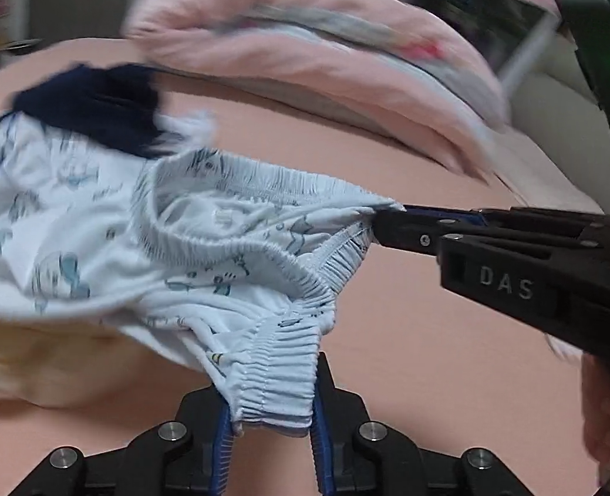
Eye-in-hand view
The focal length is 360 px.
### the depth at the point at [245, 137] in mm? Roughly is fine. Reply in plain English.
631 mm.

### what depth is the point at [403, 392] at
Answer in mm. Roughly is fine. Reply in plain English.
Its depth is about 328 mm.

### camera to the point at [322, 427] distance pls
Answer in mm. Roughly is fine. Reply in plain English.
It's 85 mm away.

### Which is closer to where the photo was taken from, the point at [68, 33] or the point at [280, 127]? Reply in plain English.
It looks like the point at [280, 127] is nearer.

### What's the range from the camera to the point at [230, 144] in mm? Roughly is fine. Reply in plain English.
Roughly 594 mm.

